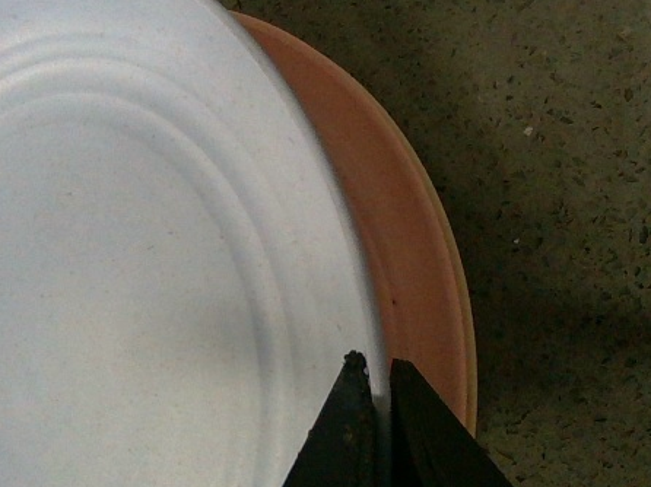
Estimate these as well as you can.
Using depth, how far is point 123,322 from point 619,394 (cm)? Digits only. 12.2
Using depth, how far is point 203,322 from point 202,18 (cm)? Digits only. 6.6
Using depth, how far is point 546,107 from point 425,476 (cm)? Digits only. 12.0
How far off is point 546,107 from whoever took this picture (cm)? Digits only. 15.9
Distance of point 425,476 from the lens (cm)? Digits only. 7.2
What's the distance to point 619,394 from the camera position (cm)? Digits only. 14.1
Taking point 377,325 as the reference, how far behind it is point 203,322 in depth (cm)? Digits only. 4.3
